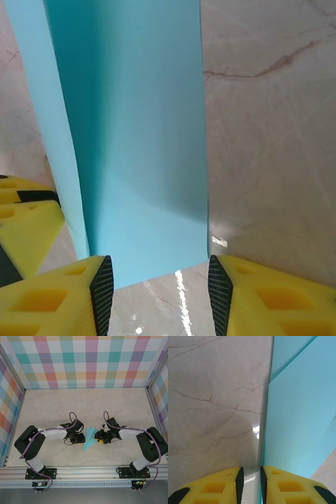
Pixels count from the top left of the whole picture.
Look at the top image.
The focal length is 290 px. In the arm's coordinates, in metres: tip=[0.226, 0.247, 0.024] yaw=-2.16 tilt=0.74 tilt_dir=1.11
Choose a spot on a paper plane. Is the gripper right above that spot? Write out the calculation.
Paper plane: at (137, 131)
Spot straight below the gripper: (190, 241)
Offset right in the picture ≈ -0.023 m
Offset up in the picture ≈ 0.038 m
Picture right, in the arm's axes = (cos(yaw), sin(yaw)) = (cos(-2.16), sin(-2.16)) = (-0.556, -0.831)
Picture up, in the arm's axes = (-sin(yaw), cos(yaw)) = (0.831, -0.556)
Move = offset right · picture right + offset up · picture up = -0.023 · (-0.556, -0.831) + 0.038 · (0.831, -0.556) = (0.044, -0.002) m
Target = tip + move = (0.226, 0.247) + (0.044, -0.002) = (0.270, 0.245) m
Distance to move = √(0.044² + (-0.002)²) = 0.044 m
Lined up (within 0.02 m)? 0.044 ≥ 0.02, so no
